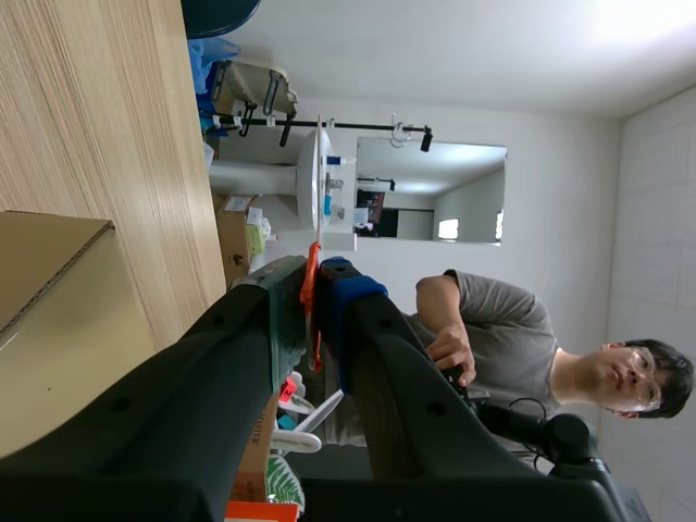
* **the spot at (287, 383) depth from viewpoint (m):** 0.70
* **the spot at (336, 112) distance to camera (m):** 2.47
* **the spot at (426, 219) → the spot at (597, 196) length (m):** 0.99
